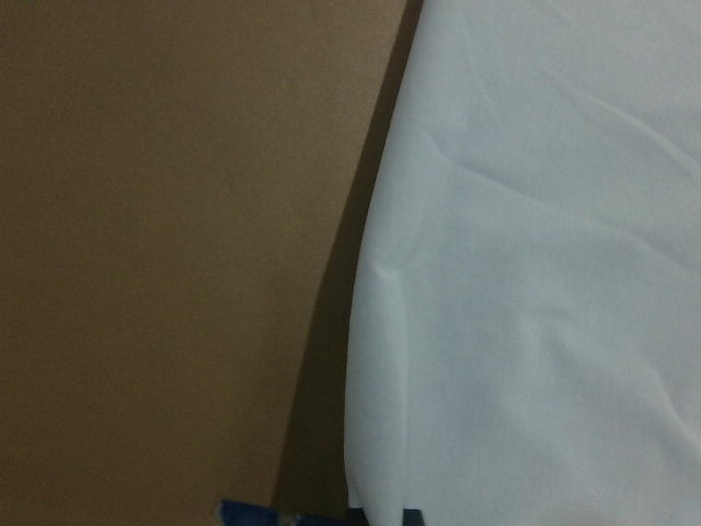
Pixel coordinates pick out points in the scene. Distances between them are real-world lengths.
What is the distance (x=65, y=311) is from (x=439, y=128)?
0.444 feet

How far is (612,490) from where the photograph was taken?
8.26 inches

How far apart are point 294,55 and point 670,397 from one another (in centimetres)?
21.5

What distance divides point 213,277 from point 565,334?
14.0 cm

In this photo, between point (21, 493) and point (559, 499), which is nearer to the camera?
point (21, 493)

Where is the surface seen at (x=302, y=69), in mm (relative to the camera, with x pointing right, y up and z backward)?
(-16, 65, -167)

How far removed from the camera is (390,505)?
0.142m

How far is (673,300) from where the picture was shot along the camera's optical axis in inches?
9.14

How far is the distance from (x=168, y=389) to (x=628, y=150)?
0.212m

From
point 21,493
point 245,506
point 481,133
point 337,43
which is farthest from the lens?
point 481,133

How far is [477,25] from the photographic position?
196 millimetres

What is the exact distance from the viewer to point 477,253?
0.190m

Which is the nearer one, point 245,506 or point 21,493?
point 21,493

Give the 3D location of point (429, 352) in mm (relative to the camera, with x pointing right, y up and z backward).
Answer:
(28, -30, -179)

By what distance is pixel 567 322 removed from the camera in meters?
0.206

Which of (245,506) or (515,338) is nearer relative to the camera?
(245,506)

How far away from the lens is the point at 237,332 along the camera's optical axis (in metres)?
0.153

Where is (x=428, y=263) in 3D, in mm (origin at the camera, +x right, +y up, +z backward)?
(28, 1, -181)

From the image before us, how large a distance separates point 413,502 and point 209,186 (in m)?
0.123

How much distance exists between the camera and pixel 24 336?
13.2cm

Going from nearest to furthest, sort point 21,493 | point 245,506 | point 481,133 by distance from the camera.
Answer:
point 21,493 → point 245,506 → point 481,133

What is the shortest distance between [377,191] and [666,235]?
0.485 ft

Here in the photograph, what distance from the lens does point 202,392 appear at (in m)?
0.148
